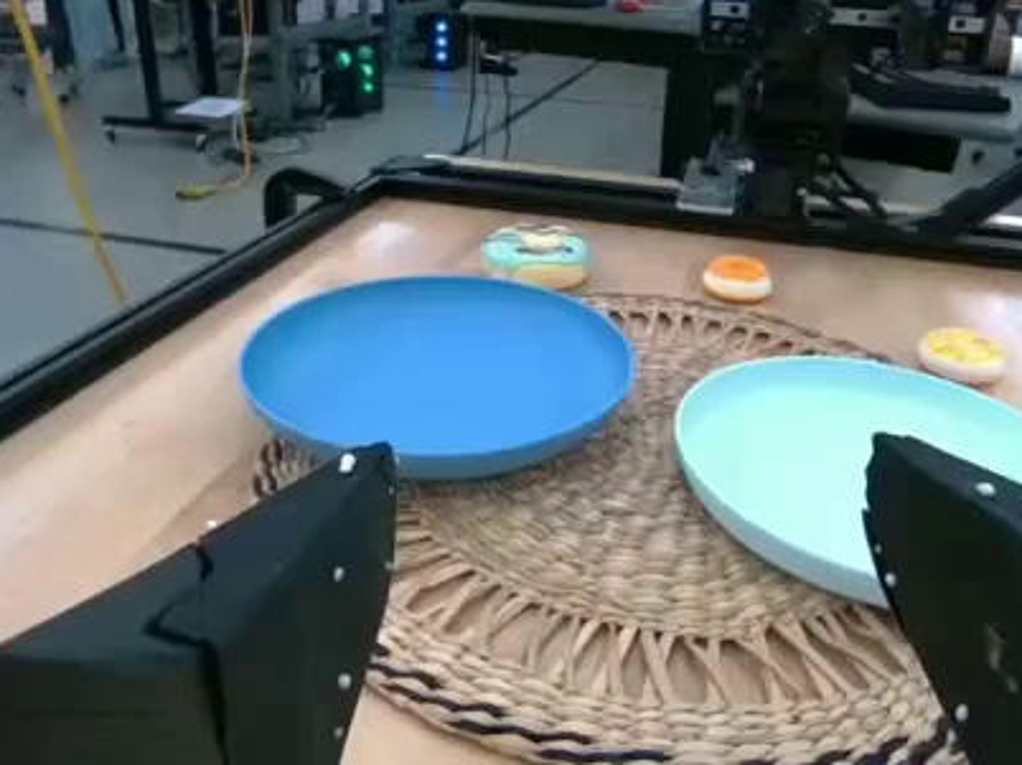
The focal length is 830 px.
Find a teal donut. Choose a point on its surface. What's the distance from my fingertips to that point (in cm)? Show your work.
Where the fingertips would meet: pixel (625, 461), depth ≈ 11.0 cm
Teal donut: pixel (537, 250), depth ≈ 59.2 cm
Forward = object depth − fingertip depth = 59.2 − 11.0 = 48.2 cm
Right of the fingertips ≈ -1.8 cm
Down from the fingertips ≈ -6.7 cm
Distance = √(forward² + right² + down²) = √(48.2² + (-1.8)² + (-6.7)²) = 48.7 cm
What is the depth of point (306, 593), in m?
0.075
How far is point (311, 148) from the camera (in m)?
3.780
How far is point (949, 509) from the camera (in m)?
0.085
